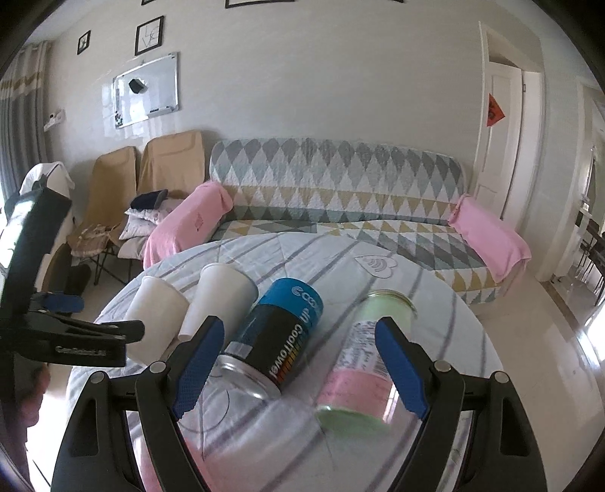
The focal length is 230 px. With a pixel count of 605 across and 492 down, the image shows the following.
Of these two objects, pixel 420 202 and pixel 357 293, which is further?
pixel 420 202

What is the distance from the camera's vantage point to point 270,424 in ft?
0.536

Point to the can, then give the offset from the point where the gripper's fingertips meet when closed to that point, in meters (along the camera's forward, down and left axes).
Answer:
(280,333), offset (0.057, 0.025, 0.016)

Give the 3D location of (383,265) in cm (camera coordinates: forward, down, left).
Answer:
(34.8, 0.9, -13.2)

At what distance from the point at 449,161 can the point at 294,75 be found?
3.536ft

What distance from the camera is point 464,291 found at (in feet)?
2.763

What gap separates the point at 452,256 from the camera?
960 millimetres

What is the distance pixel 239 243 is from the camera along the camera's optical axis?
39.6 cm

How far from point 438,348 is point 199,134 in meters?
1.475

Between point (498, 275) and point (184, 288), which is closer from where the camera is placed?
point (184, 288)

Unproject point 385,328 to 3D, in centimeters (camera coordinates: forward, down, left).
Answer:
(10.3, 3.3, -4.2)

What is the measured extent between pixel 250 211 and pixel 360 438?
3.953 feet

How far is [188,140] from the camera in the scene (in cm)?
116.7

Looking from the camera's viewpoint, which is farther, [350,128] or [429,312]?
[350,128]

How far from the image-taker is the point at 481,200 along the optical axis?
189.7 cm

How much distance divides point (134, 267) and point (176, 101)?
1170 mm

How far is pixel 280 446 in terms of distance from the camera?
5.78 inches

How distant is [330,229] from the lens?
1.177m

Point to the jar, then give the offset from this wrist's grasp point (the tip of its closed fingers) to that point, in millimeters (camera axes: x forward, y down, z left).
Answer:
(363, 360), offset (26, 37, -47)
